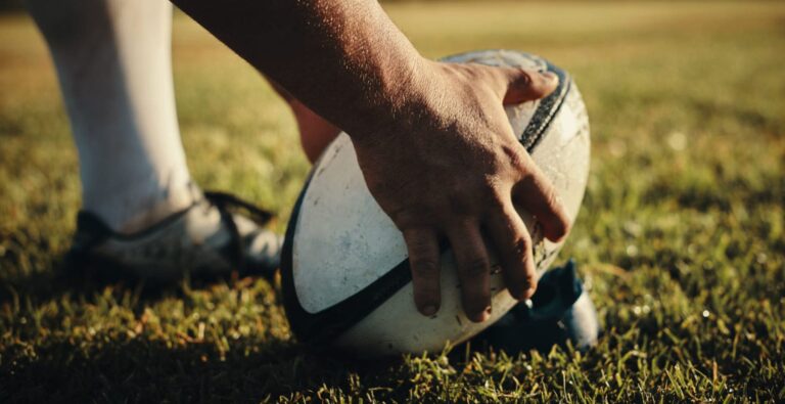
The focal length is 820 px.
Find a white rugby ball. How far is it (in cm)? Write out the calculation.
Position in the image: (373, 253)
Edge pixels: (290, 323), (585, 108)
Size in the image = √((585 − 290)² + (323 − 108)²) = 365 px
Real size ≈ 29.1 cm
Distance = focal length × real size ÷ size in the image = 820 × 29.1 ÷ 365 = 65.4 cm
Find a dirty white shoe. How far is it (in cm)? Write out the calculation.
Position in the image: (183, 243)
Edge pixels: (71, 250), (281, 237)
Size in the image = √((281 − 71)² + (250 − 237)²) = 210 px
Real size ≈ 21.4 cm
Distance = focal length × real size ÷ size in the image = 820 × 21.4 ÷ 210 = 83.6 cm
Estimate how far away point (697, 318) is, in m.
0.740
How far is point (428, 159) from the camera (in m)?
0.560
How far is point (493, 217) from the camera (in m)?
0.580
